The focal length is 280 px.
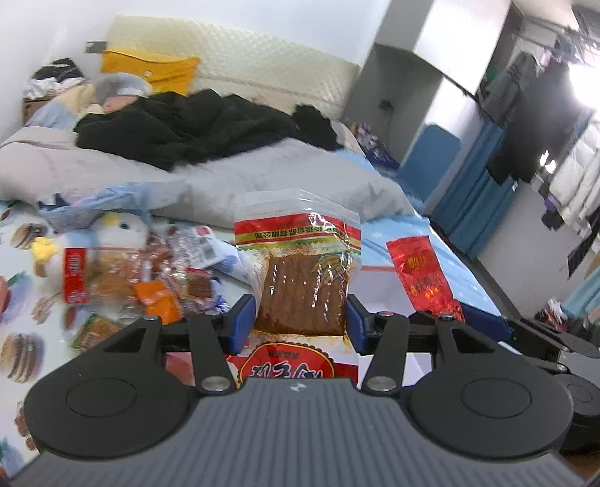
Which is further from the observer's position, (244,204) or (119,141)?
(119,141)

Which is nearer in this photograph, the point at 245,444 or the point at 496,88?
the point at 245,444

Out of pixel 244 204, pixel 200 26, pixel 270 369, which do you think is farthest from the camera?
pixel 200 26

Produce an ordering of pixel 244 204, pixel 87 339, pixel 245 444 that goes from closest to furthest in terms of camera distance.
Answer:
pixel 245 444, pixel 244 204, pixel 87 339

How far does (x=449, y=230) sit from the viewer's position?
7.966ft

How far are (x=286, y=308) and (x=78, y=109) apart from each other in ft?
4.580

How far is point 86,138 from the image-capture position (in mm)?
648

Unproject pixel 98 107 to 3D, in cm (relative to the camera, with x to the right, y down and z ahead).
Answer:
(-92.9, -58.4, 94.3)

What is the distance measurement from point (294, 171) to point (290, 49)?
4.321ft

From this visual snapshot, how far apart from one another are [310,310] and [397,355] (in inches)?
3.01

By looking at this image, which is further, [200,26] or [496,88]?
[200,26]

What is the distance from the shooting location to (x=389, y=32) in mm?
1574

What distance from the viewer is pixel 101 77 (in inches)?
38.40

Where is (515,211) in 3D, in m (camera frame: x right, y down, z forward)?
(1.846, -0.198, 1.887)

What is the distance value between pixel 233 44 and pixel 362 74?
3.287ft

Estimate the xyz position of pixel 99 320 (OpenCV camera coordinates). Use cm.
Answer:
(-34.1, 14.6, 37.1)

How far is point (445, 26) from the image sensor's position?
131.2cm

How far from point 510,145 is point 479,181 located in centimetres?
107.8

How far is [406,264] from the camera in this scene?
0.192m

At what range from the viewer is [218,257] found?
0.547 meters

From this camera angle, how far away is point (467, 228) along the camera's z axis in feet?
7.302

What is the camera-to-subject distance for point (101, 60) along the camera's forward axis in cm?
128.0

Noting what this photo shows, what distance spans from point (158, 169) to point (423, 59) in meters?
1.750
